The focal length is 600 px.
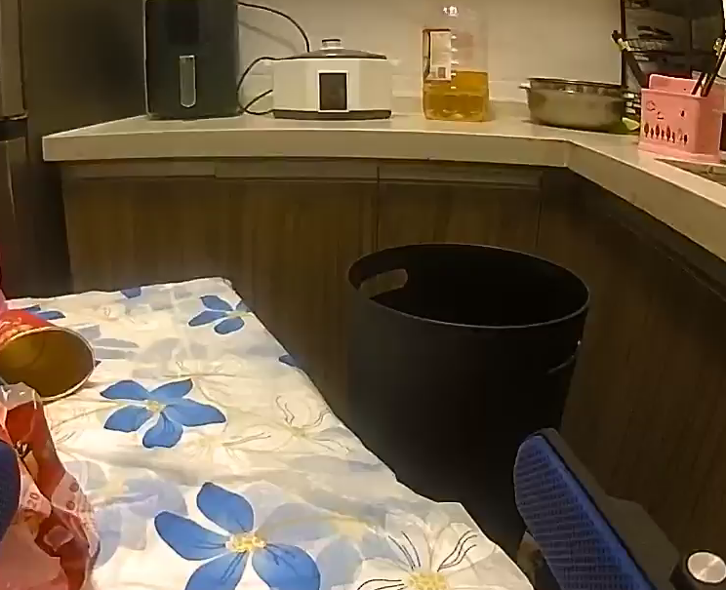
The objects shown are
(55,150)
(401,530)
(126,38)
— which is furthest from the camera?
(126,38)

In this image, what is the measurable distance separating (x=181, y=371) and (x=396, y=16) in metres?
1.245

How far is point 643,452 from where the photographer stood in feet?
2.259

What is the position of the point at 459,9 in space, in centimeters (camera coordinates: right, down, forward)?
(23.6, -63.6, 124.4)

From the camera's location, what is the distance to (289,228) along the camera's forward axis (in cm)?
107.7

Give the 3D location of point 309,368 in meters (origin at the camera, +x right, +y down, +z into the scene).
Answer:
(-0.102, 0.142, 1.167)

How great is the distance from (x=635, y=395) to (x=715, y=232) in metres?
0.296

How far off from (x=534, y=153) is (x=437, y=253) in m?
0.465

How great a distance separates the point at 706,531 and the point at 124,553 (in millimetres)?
532

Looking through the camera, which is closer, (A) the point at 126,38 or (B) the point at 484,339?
(B) the point at 484,339

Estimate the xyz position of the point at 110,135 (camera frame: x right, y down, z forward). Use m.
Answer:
(-0.460, -0.298, 1.018)

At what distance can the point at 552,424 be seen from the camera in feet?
1.675

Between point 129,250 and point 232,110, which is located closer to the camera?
point 129,250

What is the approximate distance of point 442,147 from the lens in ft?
3.302

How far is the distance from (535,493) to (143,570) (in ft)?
0.852

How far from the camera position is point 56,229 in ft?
3.561

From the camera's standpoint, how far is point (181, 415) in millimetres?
435

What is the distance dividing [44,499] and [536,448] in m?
0.232

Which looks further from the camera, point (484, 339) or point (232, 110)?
point (232, 110)

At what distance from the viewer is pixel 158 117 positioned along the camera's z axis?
4.252 ft

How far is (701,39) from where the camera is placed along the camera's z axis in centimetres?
130.4

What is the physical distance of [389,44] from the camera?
1465mm

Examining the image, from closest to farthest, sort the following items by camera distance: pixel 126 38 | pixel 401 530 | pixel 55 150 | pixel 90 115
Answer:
1. pixel 401 530
2. pixel 55 150
3. pixel 90 115
4. pixel 126 38
